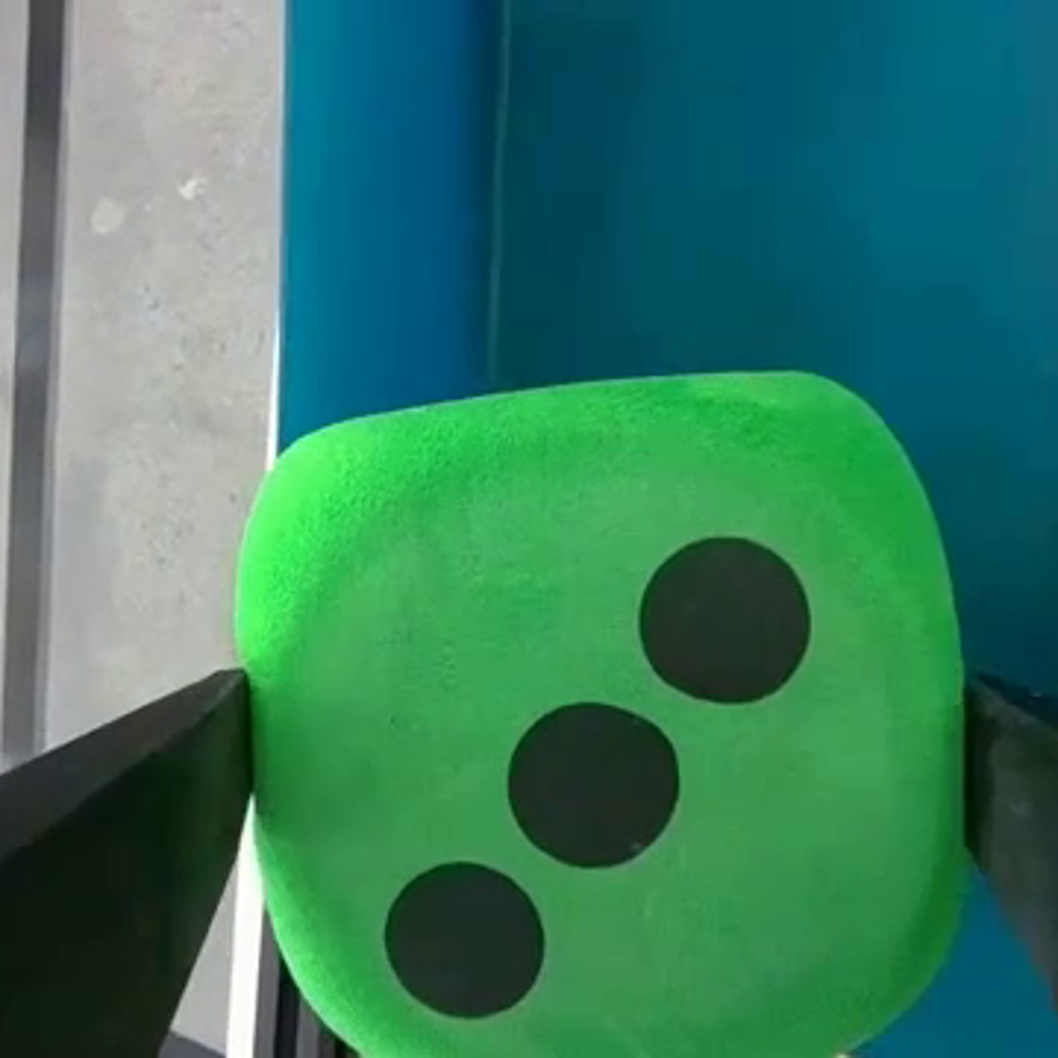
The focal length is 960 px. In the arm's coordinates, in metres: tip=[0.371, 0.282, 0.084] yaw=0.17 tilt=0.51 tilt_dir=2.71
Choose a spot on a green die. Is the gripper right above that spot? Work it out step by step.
Green die: pixel (598, 630)
Spot straight below the gripper: (604, 703)
Gap right in the picture ≈ 0.003 m
Gap up in the picture ≈ 0.011 m
Picture right, in the arm's axes = (cos(yaw), sin(yaw)) = (cos(0.17), sin(0.17)) = (0.986, 0.169)
Picture up, in the arm's axes = (-sin(yaw), cos(yaw)) = (-0.169, 0.986)
Move = gap right × picture right + gap up × picture up = 0.003 × (0.986, 0.169) + 0.011 × (-0.169, 0.986) = (0.001, 0.011) m
Goal = tip + move = (0.371, 0.282) + (0.001, 0.011) = (0.372, 0.293) m
Length of the move = √(0.001² + 0.011²) = 0.011 m
Lined up (within 0.02 m)? 0.011 < 0.02, so yes
